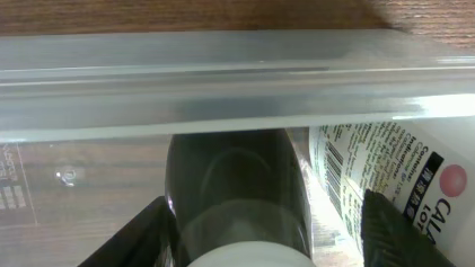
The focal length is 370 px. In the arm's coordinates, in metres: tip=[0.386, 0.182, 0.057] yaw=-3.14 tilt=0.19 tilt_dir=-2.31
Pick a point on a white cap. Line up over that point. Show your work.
White cap: at (253, 263)
Spot straight below the gripper: (235, 119)
Offset right in the image ≈ -0.003 m
Offset up in the image ≈ 0.011 m (measured in the arm's xy plane; from this camera angle, the point appears below the landing spot)
Image right, in the arm's axes = (cos(yaw), sin(yaw)) = (cos(-3.14), sin(-3.14)) = (-1.000, -0.002)
Image up, in the arm's axes = (-sin(yaw), cos(yaw)) = (0.002, -1.000)
Move = offset right × image right + offset up × image up = -0.003 × (-1.000, -0.002) + 0.011 × (0.002, -1.000) = (0.003, -0.011) m
Goal = tip + move = (0.386, 0.182) + (0.003, -0.011) = (0.389, 0.171) m
Distance to move = √(0.003² + (-0.011)²) = 0.011 m
Lined up before the move (within 0.02 m)? 0.011 < 0.02, so yes
